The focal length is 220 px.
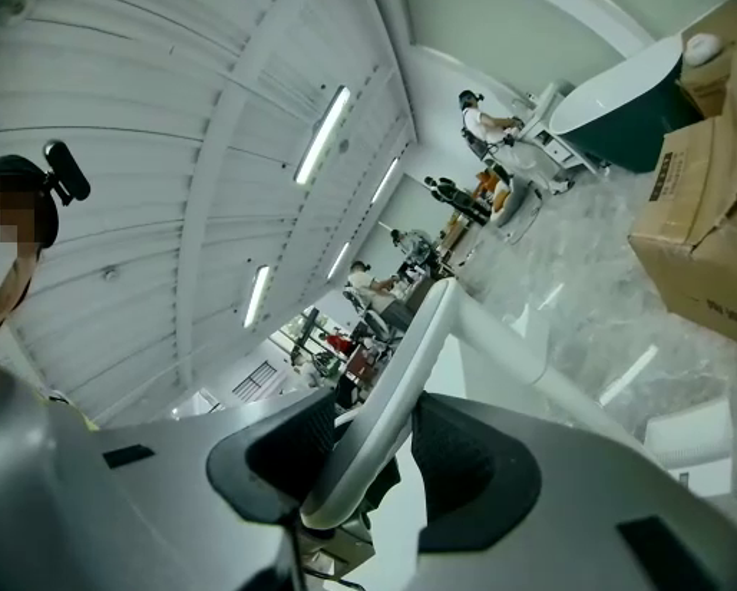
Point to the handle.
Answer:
(406, 352)

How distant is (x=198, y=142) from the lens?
1224 mm

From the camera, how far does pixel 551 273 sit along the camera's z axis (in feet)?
4.697

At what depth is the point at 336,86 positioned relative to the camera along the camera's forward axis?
6.419ft

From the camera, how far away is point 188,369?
2.559 metres

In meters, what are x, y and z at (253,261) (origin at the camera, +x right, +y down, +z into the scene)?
(-1.719, -0.490, 2.985)

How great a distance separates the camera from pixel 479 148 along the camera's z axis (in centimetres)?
191.9

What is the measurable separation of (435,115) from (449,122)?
32.6cm

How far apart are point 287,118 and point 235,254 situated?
1.756 m

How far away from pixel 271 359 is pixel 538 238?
28.912 feet

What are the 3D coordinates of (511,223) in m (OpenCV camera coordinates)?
(2.188, -1.093, 2.857)

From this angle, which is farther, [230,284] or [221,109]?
[230,284]

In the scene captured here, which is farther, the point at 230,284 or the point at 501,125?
the point at 230,284

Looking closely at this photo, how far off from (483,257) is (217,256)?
377.6 cm

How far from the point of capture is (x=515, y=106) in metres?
1.658

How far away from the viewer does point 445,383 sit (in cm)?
97.0

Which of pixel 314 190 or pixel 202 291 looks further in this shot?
pixel 314 190

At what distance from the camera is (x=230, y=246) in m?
2.354
